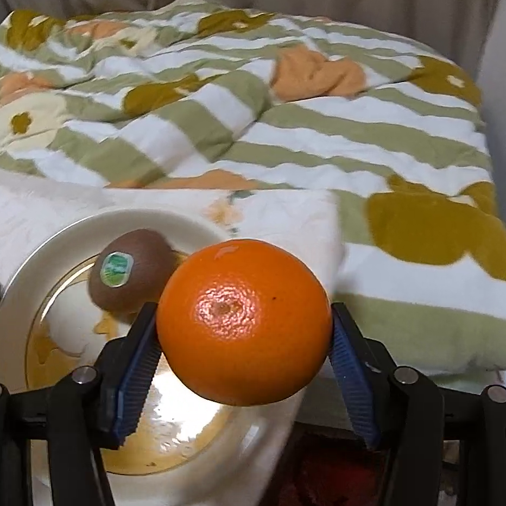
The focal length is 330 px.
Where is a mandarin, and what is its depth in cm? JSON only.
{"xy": [242, 311], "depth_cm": 9.2}
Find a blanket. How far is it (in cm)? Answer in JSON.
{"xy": [191, 94], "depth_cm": 61.1}
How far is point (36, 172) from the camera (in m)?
0.575
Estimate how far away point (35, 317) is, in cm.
21.0
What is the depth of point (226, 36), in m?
0.871
